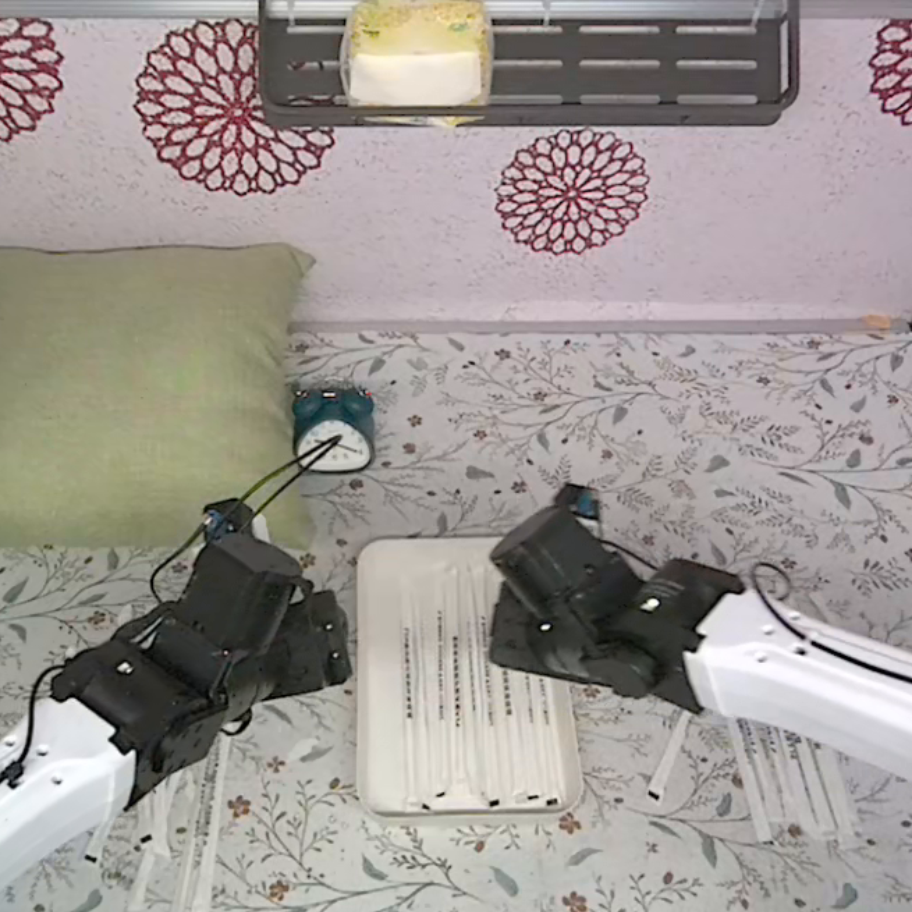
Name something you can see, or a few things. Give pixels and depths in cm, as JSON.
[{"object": "yellow sponge pack", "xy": [410, 56], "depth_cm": 92.1}]
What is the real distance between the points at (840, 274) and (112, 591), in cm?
90.7
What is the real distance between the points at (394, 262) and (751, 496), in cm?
48.0
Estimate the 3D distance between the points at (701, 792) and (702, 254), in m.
0.629
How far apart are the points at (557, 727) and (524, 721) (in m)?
0.030
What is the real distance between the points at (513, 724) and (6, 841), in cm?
51.4
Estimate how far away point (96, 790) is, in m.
0.541
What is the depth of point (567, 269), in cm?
123.6
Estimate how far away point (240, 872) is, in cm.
84.7
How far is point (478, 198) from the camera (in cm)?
116.1
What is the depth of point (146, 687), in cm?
58.4
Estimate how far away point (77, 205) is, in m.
1.153
